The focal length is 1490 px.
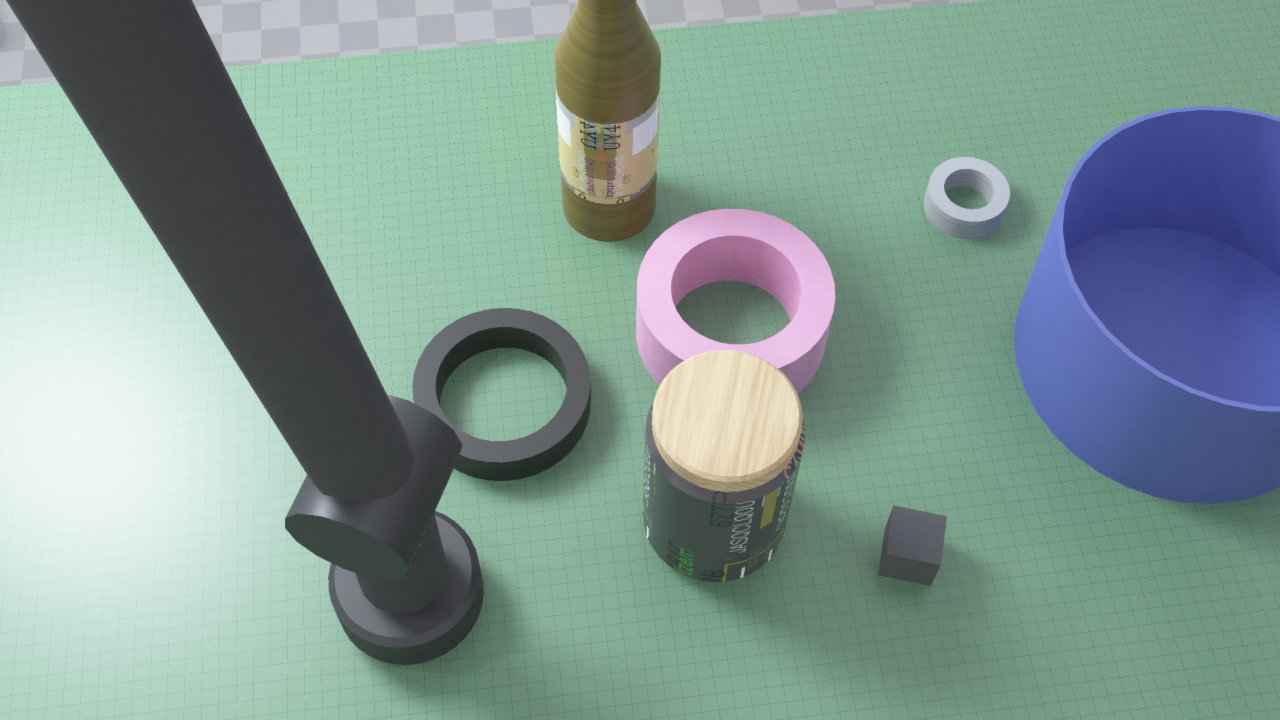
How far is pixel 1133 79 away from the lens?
1.012 m

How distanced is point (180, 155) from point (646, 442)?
1.091 feet

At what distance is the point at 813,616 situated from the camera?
2.665ft

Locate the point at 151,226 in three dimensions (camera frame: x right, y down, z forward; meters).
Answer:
(-0.167, -0.046, 0.508)

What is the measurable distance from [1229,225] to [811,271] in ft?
0.898

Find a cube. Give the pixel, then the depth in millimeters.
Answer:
[912,545], 802 millimeters

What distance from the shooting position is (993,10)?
1042mm

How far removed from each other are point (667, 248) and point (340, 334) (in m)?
0.330

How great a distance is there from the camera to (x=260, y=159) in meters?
0.500

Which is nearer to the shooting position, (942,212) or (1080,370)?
(1080,370)

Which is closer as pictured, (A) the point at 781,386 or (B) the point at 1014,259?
(A) the point at 781,386

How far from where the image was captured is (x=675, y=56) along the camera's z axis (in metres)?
1.017

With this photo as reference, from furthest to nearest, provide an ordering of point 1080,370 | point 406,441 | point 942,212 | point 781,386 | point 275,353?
point 942,212, point 1080,370, point 781,386, point 406,441, point 275,353

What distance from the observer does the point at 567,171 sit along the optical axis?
89.6cm

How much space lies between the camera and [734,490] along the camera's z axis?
72.4cm

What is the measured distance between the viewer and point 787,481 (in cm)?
73.8

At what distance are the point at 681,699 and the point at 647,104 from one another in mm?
329

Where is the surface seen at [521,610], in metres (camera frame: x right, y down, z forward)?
(-0.065, 0.137, 0.812)
